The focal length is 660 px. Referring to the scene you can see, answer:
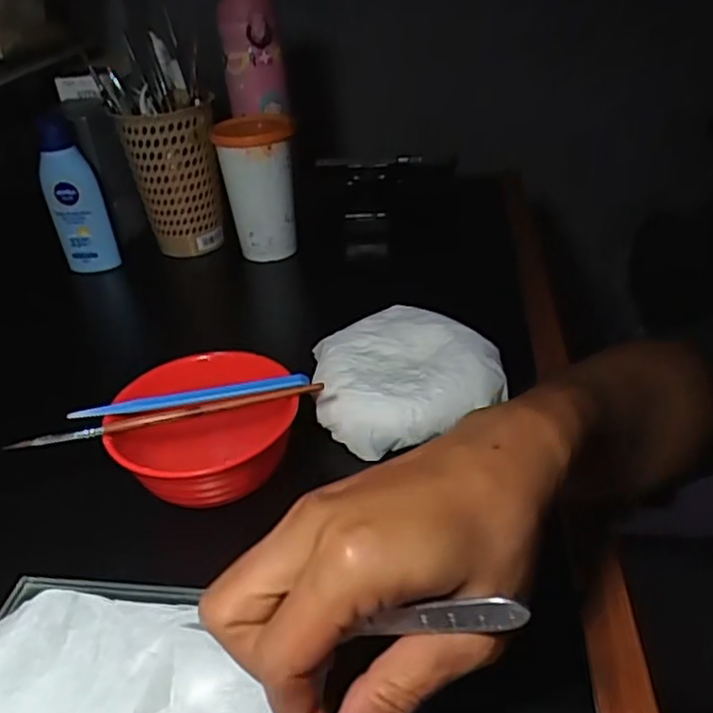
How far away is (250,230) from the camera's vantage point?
2.071 feet

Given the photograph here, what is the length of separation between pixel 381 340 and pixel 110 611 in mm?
232

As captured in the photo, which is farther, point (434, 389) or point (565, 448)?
point (434, 389)

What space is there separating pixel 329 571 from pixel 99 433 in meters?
0.205

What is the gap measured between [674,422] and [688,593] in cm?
89.7

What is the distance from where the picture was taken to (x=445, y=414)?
1.314ft

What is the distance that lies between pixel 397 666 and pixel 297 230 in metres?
0.494

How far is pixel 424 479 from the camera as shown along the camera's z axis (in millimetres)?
238

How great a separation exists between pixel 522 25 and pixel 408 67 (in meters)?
0.184

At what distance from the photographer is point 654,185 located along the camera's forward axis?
0.961 meters

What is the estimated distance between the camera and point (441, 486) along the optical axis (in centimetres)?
23.5

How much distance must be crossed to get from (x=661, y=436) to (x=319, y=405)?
19.7 centimetres

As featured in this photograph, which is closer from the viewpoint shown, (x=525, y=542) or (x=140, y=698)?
(x=525, y=542)

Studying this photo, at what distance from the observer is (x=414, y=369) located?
42.8cm

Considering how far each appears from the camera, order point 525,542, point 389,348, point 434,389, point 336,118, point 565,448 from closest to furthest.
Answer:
point 525,542 → point 565,448 → point 434,389 → point 389,348 → point 336,118

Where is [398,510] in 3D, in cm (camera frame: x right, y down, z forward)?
(1.4, 5.3, 22.6)

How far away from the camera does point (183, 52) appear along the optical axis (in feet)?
2.085

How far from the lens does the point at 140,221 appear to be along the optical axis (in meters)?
0.709

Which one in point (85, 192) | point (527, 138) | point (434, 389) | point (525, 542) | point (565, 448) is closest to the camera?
point (525, 542)

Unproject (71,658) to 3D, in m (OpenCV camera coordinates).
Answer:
(-0.128, 0.136, 0.299)

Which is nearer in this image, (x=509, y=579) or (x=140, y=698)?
(x=509, y=579)

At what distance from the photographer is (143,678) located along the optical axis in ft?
0.934

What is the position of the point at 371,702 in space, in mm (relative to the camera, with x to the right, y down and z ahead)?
(5, 117, 226)
